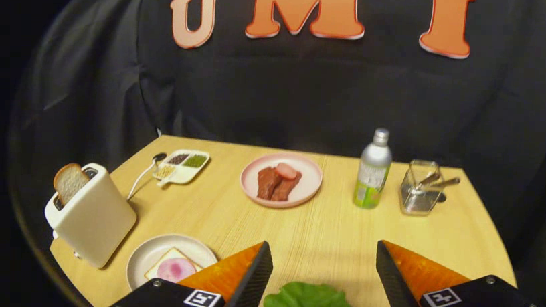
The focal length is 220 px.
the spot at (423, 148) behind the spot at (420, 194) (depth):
0.213 meters.
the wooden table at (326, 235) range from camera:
0.376 meters.
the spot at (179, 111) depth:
0.998 meters.
